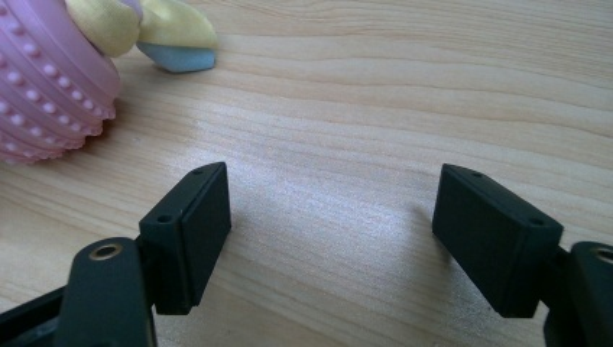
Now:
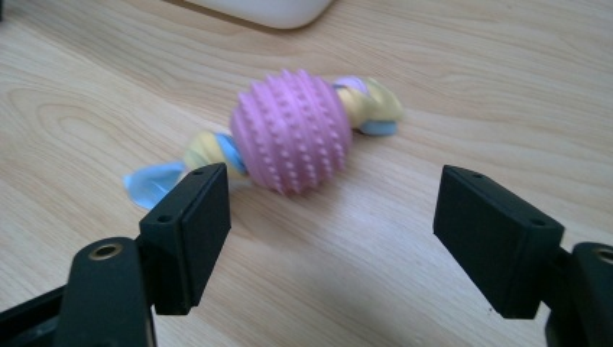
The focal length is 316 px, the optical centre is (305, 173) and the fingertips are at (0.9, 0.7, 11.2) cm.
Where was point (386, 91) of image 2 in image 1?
[182, 7]
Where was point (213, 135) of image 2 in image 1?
out of view
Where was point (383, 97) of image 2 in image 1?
[176, 12]
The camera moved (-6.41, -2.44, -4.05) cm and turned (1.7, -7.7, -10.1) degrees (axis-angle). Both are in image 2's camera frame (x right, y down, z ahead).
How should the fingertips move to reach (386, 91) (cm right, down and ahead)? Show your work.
In image 1: (182, 7)
Lens distortion: small
Corrected for the turn = (182, 7) rotated by (-1.7, 7.7, 10.1) degrees = (258, 10)
Shift in x = 258 - 386 = -128 px
Pixels from centre = 258 - 305 = -47 px
Depth = (focal length × move right - pixels from centre × move ahead) / shift = (316 × (-6.41) - (-47) × (-4.05)) / (-128) = (-2025.56 - 190.35) / (-128) = -2215.91 / (-128) = 17.3 cm
Right of the camera = (x - centre x) × depth / focal length = (386 - 305) × 17.3 / 316 = 4.4 cm
Down from the camera = (y - centre y) × depth / focal length = (91 - 173) × 17.3 / 316 = -4.5 cm
From the fingertips = (right, down, depth) - fingertips = (4.4, -4.5, 17.3) - (0.9, 0.7, 11.2) = (3.5, -5.2, 6.1) cm
Is that point where the fingertips would close? no
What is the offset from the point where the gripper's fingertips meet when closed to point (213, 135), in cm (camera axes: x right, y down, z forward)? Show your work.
In image 1: out of view, so can't triangulate
Estimated depth ≈ 13.8 cm
Right of the camera = (x - centre x) × depth / focal length = (213 - 305) × 13.8 / 316 = -4.0 cm
Down from the camera = (y - centre y) × depth / focal length = (135 - 173) × 13.8 / 316 = -1.7 cm
From the fingertips = (right, down, depth) - fingertips = (-4.0, -1.7, 13.8) - (0.9, 0.7, 11.2) = (-4.9, -2.4, 2.6) cm
Is that point where the fingertips would close? no
